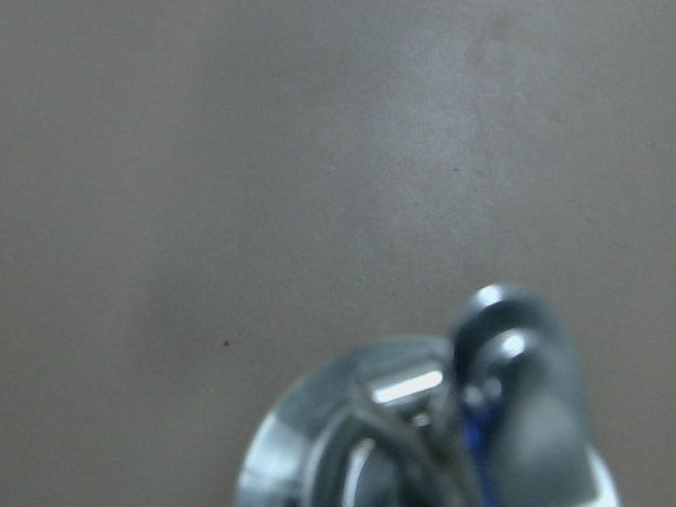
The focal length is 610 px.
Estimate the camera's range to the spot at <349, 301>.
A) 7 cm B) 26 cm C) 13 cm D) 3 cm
B) 26 cm

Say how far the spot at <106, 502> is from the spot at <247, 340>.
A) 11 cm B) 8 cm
B) 8 cm

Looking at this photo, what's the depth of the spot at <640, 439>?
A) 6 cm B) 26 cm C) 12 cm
B) 26 cm

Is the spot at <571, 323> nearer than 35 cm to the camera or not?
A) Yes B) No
A) Yes

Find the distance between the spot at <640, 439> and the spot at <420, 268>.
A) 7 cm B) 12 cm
B) 12 cm

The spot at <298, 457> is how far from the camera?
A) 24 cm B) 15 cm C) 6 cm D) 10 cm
A) 24 cm

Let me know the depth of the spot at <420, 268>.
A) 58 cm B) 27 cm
B) 27 cm

